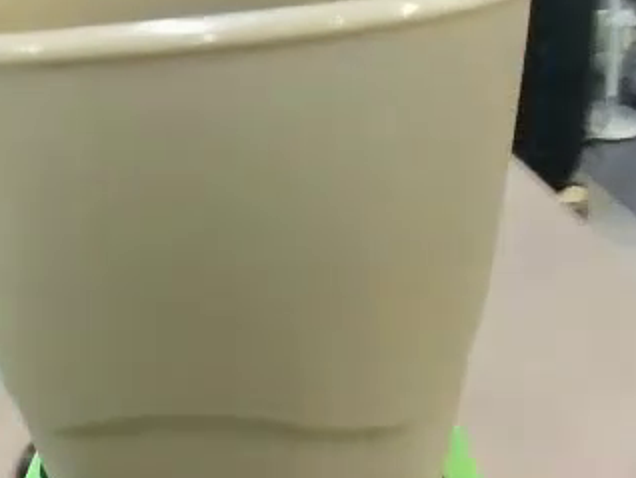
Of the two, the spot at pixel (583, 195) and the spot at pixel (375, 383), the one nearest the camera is the spot at pixel (375, 383).
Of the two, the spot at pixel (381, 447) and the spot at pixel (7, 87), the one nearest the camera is the spot at pixel (7, 87).
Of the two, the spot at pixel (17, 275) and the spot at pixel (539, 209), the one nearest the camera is the spot at pixel (17, 275).
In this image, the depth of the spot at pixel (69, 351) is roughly 7.0 centimeters.
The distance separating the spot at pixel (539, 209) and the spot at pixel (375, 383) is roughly 72.0 centimeters.
